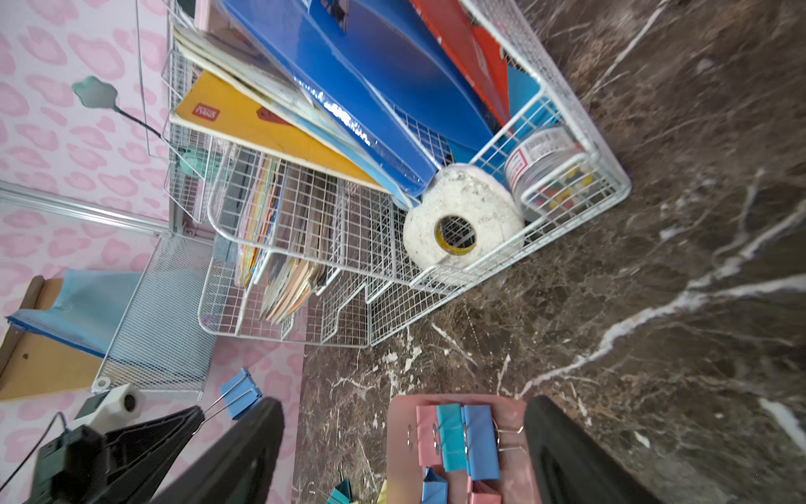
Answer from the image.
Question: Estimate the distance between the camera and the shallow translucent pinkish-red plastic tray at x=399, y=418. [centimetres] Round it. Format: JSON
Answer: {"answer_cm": 32}

